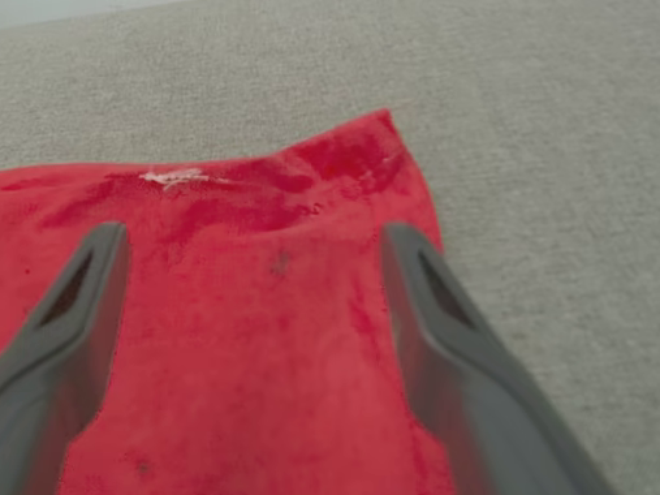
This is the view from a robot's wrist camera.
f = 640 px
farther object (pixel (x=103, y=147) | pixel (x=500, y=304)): pixel (x=103, y=147)
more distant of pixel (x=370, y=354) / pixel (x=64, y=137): pixel (x=64, y=137)
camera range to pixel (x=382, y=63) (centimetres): 25.6
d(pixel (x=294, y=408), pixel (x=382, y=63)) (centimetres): 15.9
